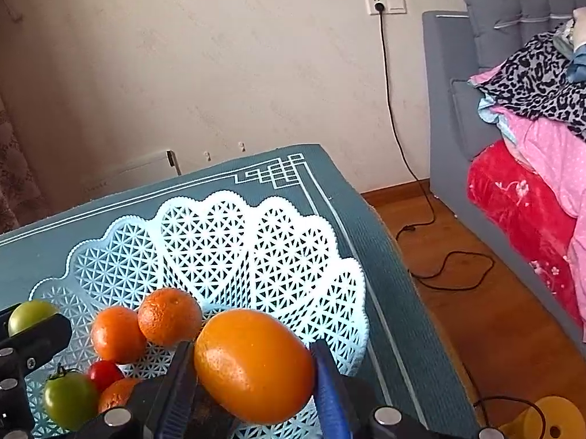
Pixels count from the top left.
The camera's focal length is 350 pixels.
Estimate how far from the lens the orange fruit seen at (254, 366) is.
10.1 cm.
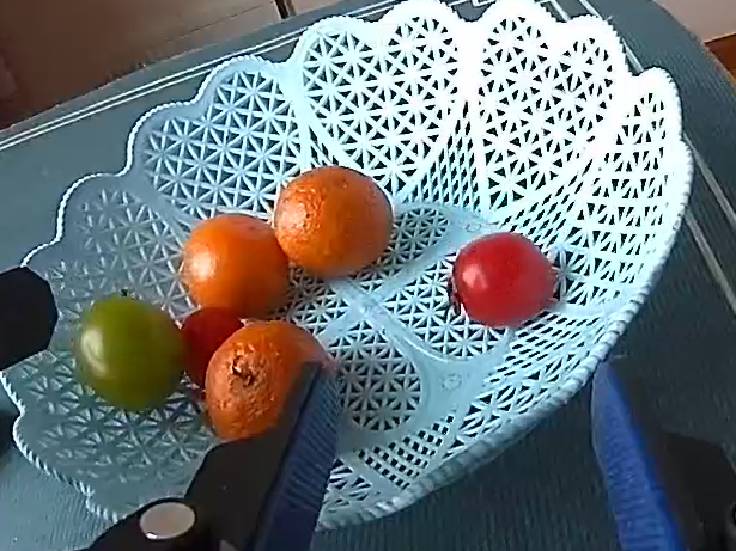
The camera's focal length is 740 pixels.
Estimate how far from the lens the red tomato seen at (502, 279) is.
20.7 cm.
